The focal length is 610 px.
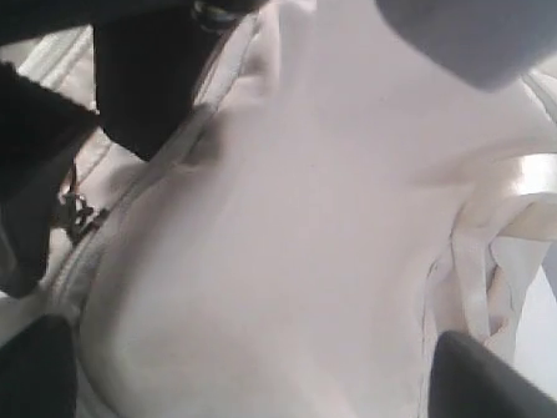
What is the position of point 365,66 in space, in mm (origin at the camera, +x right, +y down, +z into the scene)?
(43, -70, 303)

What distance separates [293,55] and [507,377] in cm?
18.8

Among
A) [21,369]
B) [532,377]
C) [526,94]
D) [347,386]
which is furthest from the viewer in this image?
[532,377]

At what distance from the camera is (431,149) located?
352 mm

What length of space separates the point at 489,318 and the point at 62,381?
0.325 metres

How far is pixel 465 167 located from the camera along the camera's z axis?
370 mm

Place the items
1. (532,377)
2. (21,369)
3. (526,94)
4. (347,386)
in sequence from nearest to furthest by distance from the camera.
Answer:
(21,369) < (347,386) < (526,94) < (532,377)

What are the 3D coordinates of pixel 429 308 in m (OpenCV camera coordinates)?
(0.085, 0.057, 0.352)

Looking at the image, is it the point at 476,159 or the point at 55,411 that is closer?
the point at 55,411

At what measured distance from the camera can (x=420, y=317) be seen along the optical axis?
0.338 metres

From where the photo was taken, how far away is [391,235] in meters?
0.335

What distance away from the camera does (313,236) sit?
10.93 inches

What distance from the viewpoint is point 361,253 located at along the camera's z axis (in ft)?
1.029

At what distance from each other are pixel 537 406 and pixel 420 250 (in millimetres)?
260

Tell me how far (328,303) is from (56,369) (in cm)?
18.6

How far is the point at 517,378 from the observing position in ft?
0.323

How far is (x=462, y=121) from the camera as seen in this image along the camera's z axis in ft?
1.149

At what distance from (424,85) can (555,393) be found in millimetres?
383

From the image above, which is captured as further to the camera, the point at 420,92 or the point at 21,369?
the point at 420,92

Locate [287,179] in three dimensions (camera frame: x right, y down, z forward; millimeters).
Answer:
(4, -13, 261)

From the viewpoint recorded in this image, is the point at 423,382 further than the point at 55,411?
Yes

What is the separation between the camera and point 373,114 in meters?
0.317

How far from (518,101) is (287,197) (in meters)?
0.177
